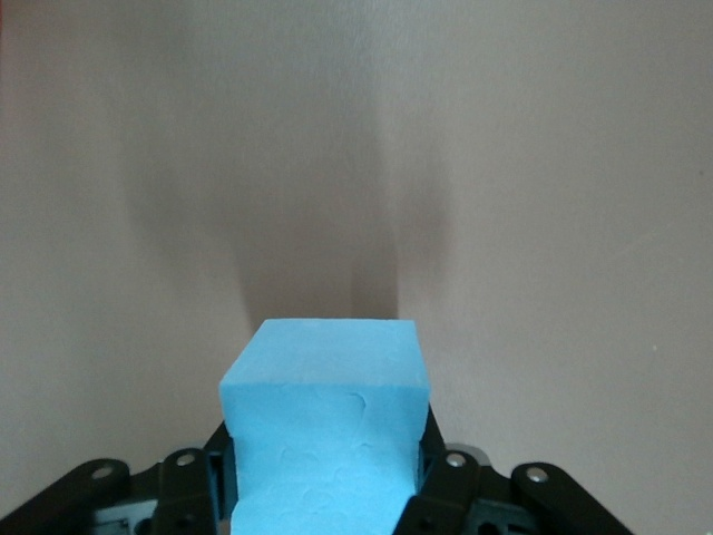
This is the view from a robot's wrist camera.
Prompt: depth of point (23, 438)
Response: around 8.7 in

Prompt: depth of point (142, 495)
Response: around 4.2 in

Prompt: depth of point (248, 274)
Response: around 8.0 in

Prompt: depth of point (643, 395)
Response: around 8.4 in

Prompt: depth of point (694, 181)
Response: around 7.6 in

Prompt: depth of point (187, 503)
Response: around 3.6 in

